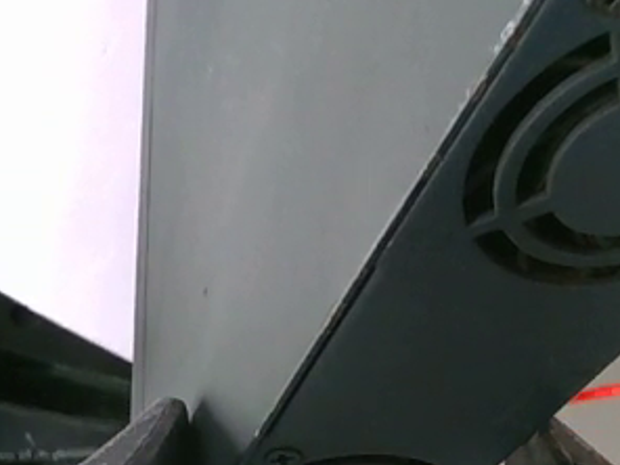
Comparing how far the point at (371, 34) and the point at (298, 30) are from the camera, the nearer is the point at (371, 34).
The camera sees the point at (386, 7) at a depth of 9 cm.
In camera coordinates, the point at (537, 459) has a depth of 11 cm.
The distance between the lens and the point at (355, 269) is 9 cm.
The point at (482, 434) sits 12 cm from the camera.
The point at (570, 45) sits 7 cm from the camera.
